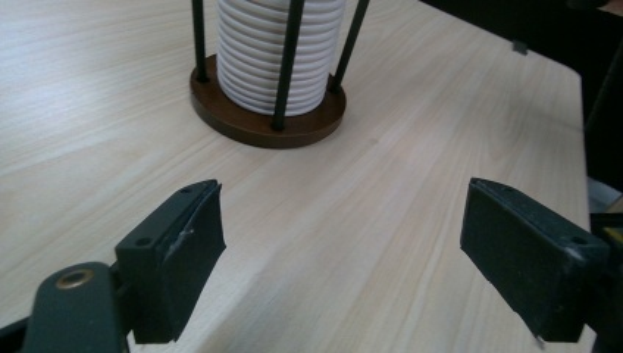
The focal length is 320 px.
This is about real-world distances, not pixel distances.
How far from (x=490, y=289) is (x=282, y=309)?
10.7 centimetres

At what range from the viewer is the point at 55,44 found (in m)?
0.213

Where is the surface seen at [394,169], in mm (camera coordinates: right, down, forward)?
(55, -4, 208)

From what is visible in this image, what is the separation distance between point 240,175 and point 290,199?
30mm

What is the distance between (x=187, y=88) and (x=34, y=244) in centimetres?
12.7

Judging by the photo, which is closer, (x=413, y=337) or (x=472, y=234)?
(x=472, y=234)

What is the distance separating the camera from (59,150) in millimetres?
157

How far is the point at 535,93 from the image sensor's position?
368 millimetres

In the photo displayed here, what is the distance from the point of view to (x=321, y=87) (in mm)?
204

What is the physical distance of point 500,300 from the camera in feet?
0.514

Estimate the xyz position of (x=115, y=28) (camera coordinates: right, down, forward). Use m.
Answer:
(-0.151, -0.114, 0.245)

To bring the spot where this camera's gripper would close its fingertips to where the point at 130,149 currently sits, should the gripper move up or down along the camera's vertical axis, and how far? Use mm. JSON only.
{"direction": "up", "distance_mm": 21}

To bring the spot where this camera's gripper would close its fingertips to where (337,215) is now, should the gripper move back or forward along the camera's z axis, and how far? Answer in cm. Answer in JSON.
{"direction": "forward", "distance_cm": 5.7}

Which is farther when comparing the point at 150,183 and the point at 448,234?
the point at 448,234

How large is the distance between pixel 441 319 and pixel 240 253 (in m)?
0.095

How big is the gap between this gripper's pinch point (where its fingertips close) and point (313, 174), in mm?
76

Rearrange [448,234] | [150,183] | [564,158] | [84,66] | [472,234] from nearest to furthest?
[472,234], [150,183], [448,234], [84,66], [564,158]

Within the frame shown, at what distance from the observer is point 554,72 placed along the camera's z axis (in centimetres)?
44.0

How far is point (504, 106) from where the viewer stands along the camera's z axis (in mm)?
320

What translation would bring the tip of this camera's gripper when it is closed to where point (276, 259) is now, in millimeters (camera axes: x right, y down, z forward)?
(-26, 31, 32)

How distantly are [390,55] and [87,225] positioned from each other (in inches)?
12.11

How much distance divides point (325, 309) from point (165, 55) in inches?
8.37

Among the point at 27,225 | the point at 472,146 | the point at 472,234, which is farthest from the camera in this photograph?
the point at 472,146

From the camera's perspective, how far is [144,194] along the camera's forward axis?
0.495 ft

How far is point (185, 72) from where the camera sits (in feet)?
0.745

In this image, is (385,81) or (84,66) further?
(385,81)

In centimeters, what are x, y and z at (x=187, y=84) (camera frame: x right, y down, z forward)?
(-8.4, -6.3, 21.8)
